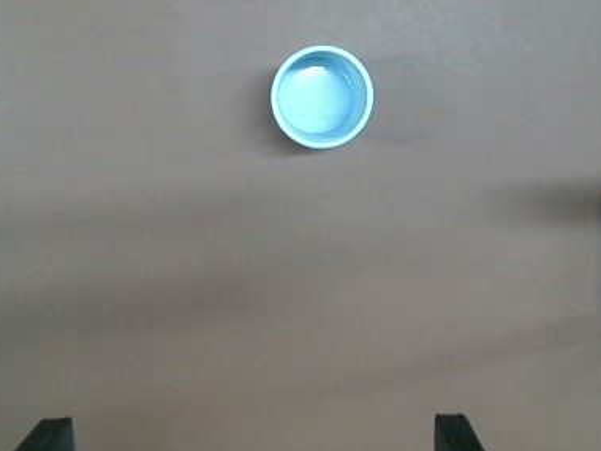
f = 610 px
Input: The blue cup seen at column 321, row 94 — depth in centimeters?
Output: 62.4cm.
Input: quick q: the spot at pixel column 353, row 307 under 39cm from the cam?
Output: No.
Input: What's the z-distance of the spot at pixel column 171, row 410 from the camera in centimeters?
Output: 70.2cm.
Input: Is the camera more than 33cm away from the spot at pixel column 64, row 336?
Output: Yes.
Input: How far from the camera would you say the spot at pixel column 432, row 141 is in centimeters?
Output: 64.1cm.
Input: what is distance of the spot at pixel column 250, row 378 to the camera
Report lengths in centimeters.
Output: 69.4cm.
